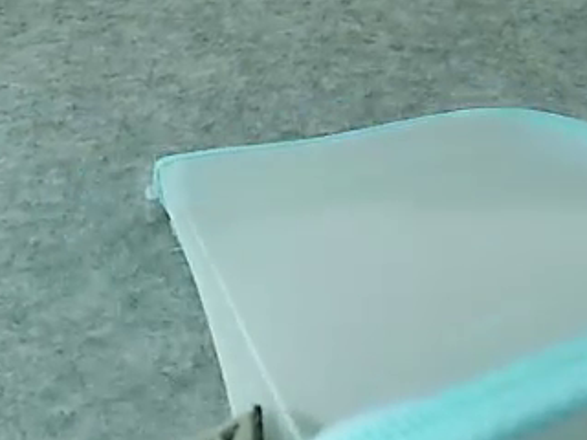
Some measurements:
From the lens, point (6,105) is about 12 in away.
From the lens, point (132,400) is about 9 in away.
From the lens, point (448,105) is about 11 in away.
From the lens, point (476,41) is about 12 in away.
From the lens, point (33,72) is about 13 in away.
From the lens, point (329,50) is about 12 in away.
